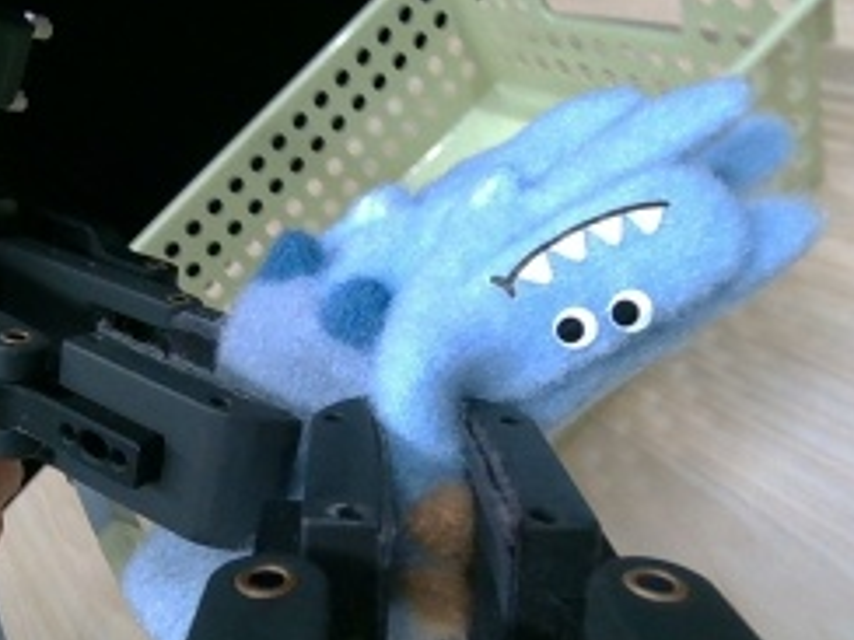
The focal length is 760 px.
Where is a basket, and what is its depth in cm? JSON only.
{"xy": [460, 57], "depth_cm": 40.2}
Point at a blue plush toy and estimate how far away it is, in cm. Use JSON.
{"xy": [502, 288], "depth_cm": 9.5}
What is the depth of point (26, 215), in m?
0.179
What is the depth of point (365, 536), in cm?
6.8
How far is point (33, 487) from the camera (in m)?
0.463
